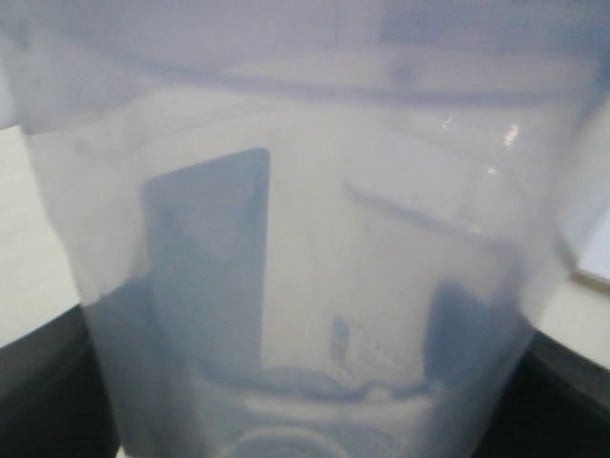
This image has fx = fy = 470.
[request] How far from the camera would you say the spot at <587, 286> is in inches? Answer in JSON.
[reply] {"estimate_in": 9.5}
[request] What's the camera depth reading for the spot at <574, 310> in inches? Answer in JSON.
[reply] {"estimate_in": 9.0}
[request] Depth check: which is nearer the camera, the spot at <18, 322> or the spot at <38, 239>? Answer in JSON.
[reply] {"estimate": "spot at <18, 322>"}
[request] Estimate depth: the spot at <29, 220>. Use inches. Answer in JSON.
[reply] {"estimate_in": 10.7}
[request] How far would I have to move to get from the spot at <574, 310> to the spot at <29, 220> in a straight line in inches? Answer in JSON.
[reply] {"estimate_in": 11.6}
